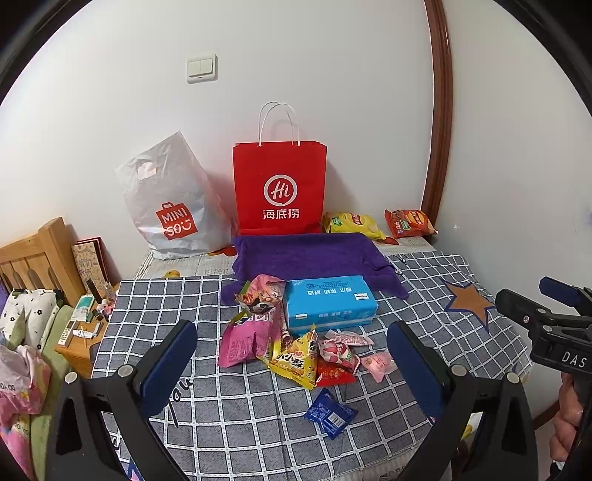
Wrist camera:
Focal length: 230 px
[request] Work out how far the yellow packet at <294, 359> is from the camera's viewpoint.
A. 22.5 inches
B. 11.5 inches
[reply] B
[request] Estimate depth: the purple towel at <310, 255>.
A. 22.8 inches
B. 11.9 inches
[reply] A
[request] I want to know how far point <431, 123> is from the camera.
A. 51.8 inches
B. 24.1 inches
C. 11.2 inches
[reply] B
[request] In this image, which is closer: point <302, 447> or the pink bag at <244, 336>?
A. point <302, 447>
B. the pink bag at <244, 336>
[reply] A
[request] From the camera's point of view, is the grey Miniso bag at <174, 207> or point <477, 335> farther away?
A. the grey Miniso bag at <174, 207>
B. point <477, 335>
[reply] A
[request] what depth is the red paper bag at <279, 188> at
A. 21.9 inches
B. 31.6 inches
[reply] A
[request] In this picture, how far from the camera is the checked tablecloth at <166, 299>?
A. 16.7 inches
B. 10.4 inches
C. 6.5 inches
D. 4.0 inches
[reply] A
